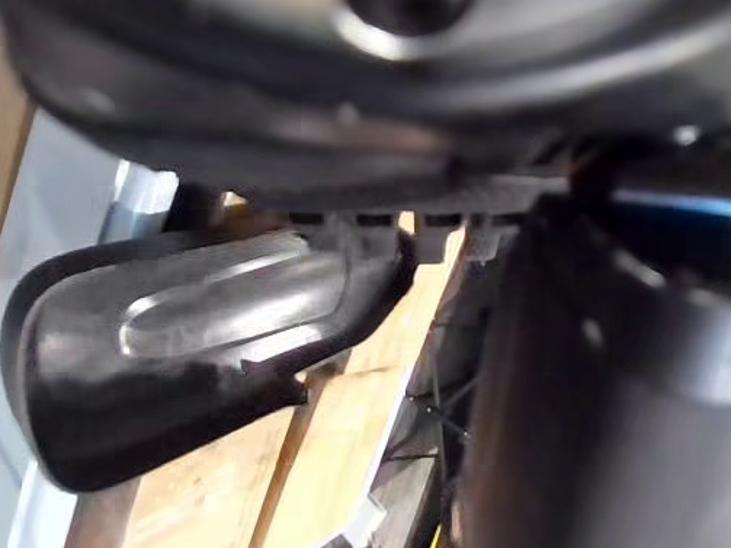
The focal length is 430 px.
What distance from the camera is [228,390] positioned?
353 millimetres

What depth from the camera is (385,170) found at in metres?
0.060

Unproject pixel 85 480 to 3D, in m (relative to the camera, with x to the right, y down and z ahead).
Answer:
(-0.163, 0.121, 0.273)

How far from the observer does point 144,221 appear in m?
0.289

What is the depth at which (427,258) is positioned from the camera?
0.362ft

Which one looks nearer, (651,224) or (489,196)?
(651,224)

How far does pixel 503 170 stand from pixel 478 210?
1.9 cm

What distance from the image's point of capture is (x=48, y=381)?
286 mm

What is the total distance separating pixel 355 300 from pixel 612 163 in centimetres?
36.8

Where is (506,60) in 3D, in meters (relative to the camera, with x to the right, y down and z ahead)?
(0.015, -0.022, 0.044)

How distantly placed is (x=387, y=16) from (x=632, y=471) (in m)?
0.054

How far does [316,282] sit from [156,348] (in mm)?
126

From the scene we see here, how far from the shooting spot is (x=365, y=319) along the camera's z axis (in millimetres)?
428

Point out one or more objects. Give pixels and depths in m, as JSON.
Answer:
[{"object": "shell", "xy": [175, 343], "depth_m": 0.319}]

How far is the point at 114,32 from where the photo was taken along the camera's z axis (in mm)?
48

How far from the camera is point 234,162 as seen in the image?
0.063m

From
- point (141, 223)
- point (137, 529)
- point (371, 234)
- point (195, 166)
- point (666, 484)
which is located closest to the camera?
point (666, 484)

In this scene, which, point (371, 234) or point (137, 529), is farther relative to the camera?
point (137, 529)
